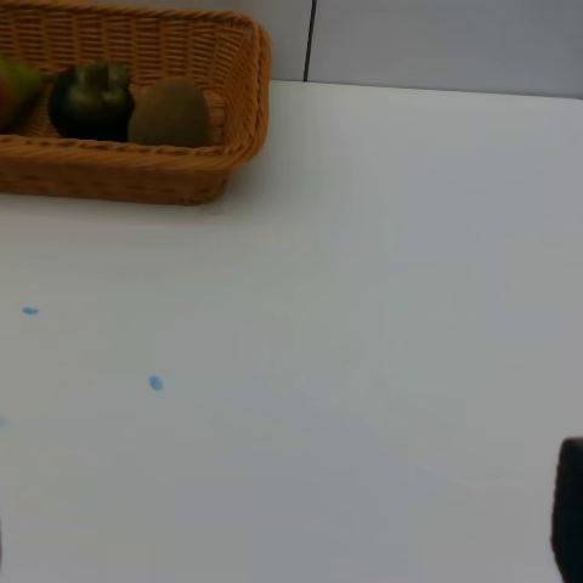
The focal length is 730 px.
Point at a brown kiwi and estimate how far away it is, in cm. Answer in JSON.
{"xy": [170, 115], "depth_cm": 55.4}
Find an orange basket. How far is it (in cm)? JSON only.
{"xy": [219, 49], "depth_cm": 65.2}
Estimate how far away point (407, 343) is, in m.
0.51
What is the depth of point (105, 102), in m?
0.56
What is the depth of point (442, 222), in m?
0.59
